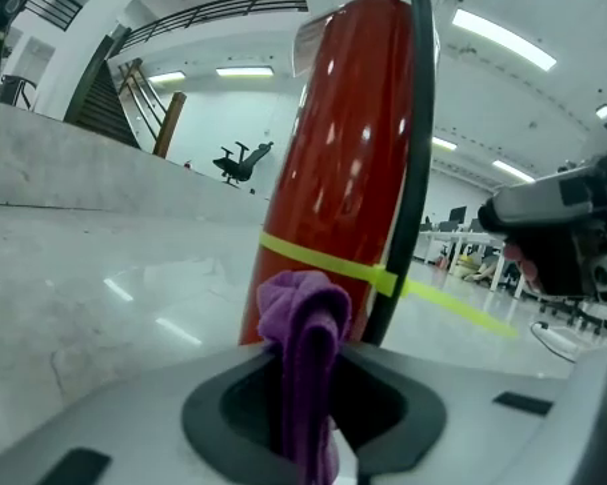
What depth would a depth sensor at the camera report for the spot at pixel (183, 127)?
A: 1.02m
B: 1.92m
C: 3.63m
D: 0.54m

C

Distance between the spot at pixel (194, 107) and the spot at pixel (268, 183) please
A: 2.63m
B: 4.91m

A

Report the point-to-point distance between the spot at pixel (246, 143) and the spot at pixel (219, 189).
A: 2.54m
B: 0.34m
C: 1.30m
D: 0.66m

A

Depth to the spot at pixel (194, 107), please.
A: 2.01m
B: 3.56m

B

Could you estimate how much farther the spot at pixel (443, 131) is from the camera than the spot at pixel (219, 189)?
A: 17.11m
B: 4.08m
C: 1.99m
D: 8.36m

C

